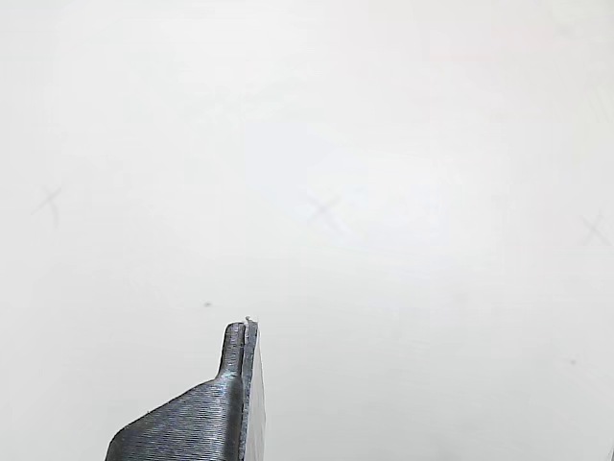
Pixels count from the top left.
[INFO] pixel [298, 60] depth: 266 mm
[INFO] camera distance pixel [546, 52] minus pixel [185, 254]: 42 mm
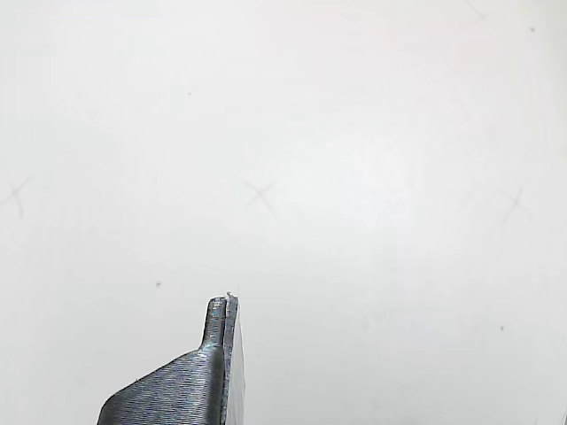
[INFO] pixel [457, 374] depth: 216 mm
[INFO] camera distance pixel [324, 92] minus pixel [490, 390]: 46 mm
